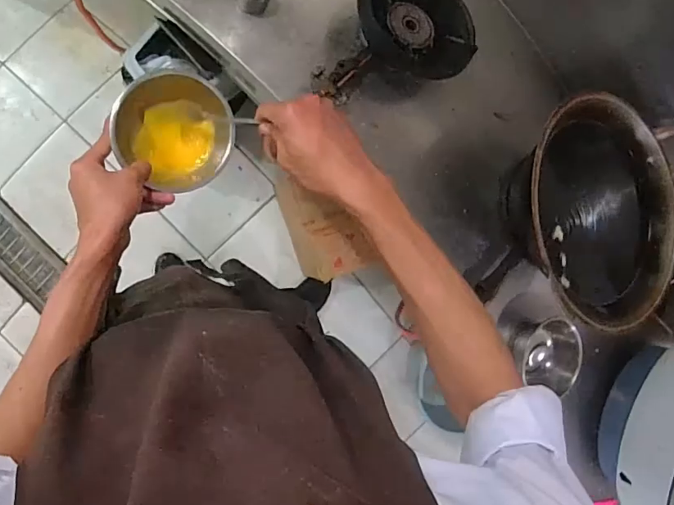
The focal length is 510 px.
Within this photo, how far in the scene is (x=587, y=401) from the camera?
1104 millimetres

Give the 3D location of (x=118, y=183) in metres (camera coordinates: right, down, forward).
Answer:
(-0.198, -0.070, 0.435)

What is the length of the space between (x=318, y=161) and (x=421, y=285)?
5.43 inches

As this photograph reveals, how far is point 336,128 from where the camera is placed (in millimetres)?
443

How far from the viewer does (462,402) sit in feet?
1.457

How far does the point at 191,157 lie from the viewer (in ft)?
1.764

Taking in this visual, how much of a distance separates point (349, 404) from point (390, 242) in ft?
0.541

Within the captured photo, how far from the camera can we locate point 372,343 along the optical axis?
1.570 metres

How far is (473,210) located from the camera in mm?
977

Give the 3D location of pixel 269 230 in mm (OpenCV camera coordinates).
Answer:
(-201, -65, 1504)

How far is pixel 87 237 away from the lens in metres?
0.410

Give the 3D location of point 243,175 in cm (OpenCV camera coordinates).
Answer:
(-26.5, -22.8, 146.1)

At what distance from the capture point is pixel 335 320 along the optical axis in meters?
1.572

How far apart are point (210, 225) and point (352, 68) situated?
773 mm

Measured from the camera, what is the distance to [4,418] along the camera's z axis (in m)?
0.337
